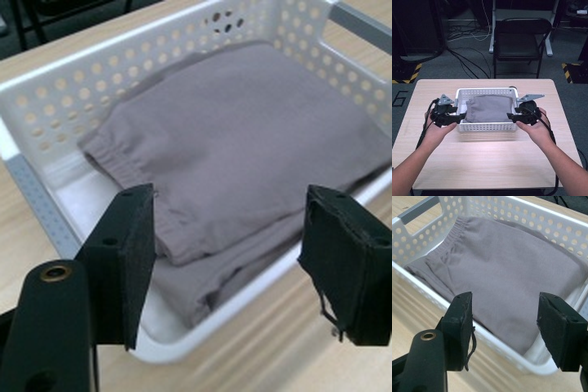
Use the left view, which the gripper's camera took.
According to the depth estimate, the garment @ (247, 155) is 0.292 m from the camera.
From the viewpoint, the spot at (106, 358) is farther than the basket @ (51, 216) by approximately 0.040 m.
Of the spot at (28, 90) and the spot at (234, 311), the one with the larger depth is the spot at (28, 90).
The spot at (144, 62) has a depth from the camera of 0.297 m.
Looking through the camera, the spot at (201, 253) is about 0.234 m away.
